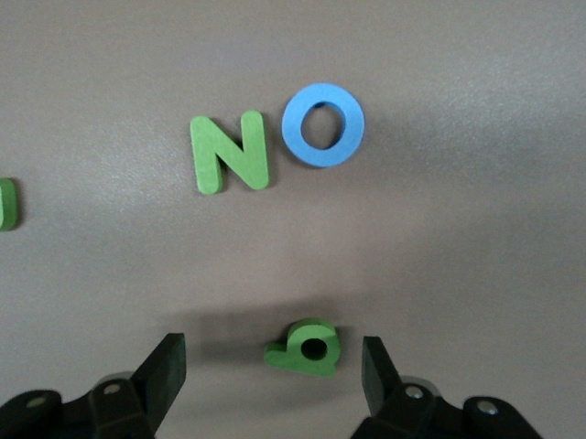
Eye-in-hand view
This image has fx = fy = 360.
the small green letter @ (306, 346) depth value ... 6.4 in
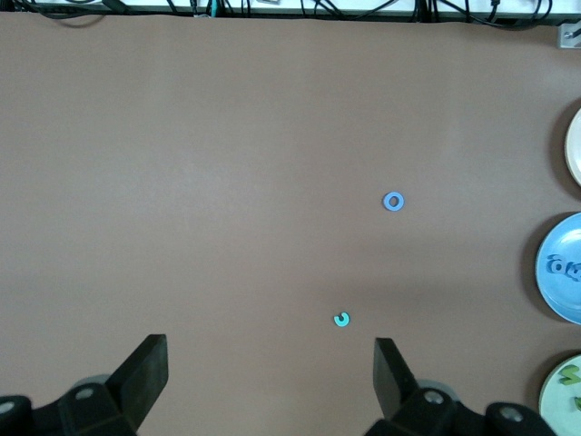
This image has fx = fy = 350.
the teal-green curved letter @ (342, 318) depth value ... 24.3 in
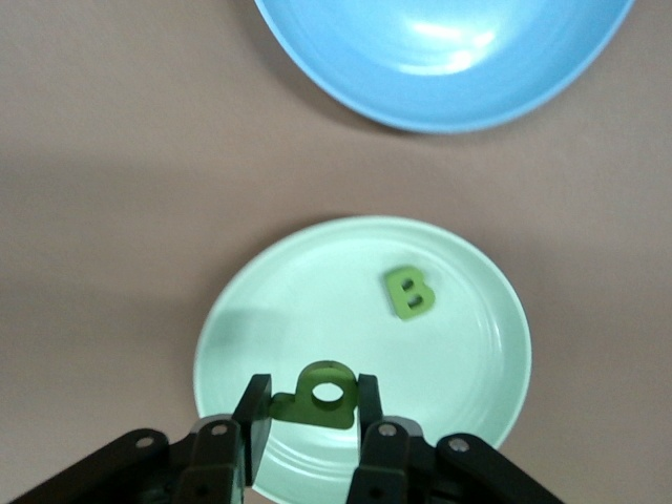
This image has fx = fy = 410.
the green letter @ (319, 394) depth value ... 6.5 in
